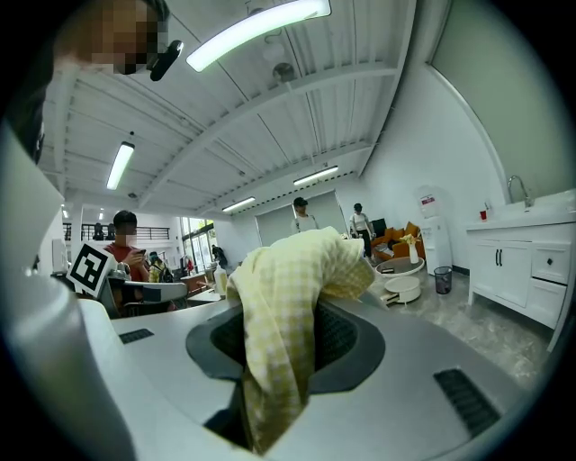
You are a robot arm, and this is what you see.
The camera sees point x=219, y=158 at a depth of 2.30 m.
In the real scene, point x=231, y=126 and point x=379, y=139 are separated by 2.96 m, point to point.
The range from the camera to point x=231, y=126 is 1.44 m.
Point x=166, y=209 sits 3.14 m from the camera.
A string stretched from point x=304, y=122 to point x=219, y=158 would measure 1.70 m.
